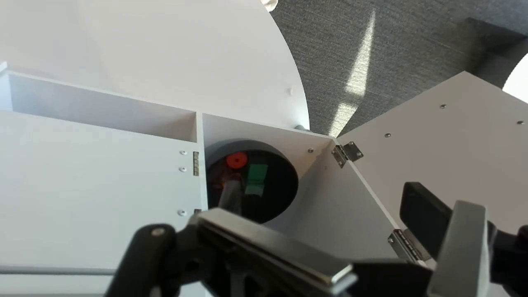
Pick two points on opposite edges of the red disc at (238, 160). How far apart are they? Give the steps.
Actual span ≈ 3.7 cm
Opposite edges: (227, 164), (247, 157)
Apparent span = √((247 − 227)² + (164 − 157)²) = 21 px
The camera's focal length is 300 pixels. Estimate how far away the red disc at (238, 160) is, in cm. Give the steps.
Depth = focal length × actual span / apparent span = 300 × 3.7 / 21 = 52.9 cm
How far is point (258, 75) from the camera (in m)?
0.52
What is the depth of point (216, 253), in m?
0.10
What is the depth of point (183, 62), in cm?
48.0
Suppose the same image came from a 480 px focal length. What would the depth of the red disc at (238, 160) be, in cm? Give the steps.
Depth = focal length × actual span / apparent span = 480 × 3.7 / 21 = 84.6 cm
